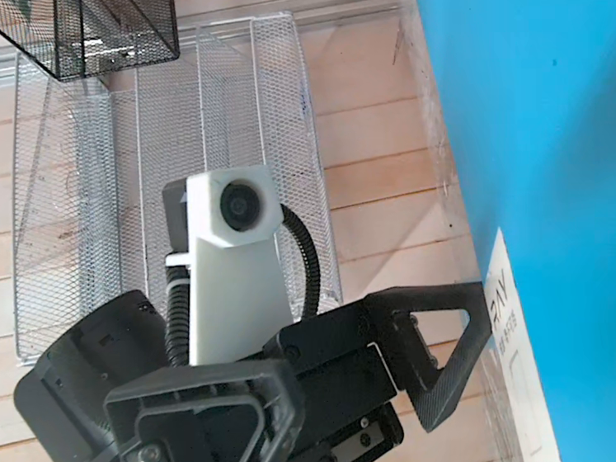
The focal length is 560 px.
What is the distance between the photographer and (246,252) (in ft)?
0.867

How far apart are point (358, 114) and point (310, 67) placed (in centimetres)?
9.5

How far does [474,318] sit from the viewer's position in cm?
22.0

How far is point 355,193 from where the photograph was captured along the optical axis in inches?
29.16

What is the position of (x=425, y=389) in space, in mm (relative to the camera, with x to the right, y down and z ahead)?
(55, 68, 253)

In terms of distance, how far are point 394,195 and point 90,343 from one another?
488 mm

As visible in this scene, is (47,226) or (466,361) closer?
(466,361)

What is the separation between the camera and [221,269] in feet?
0.845

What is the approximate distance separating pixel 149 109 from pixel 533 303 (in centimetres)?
59.5

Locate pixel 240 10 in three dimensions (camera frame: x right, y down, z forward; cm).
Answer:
(-8.5, -28.5, 79.8)

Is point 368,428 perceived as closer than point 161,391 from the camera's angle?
No

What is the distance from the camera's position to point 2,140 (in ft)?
2.833

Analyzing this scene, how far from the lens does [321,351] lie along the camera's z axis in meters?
0.255

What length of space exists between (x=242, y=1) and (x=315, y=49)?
11.0 cm

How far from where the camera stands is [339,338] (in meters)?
0.261

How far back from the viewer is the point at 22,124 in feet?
2.724

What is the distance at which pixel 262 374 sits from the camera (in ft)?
0.526

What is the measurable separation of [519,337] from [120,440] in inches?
5.12

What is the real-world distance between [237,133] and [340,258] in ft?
0.637

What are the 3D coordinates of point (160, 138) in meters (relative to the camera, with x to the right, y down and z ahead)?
(-0.151, -0.097, 0.667)

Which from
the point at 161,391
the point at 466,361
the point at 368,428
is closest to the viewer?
the point at 161,391

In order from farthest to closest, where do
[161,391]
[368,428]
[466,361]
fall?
1. [368,428]
2. [466,361]
3. [161,391]
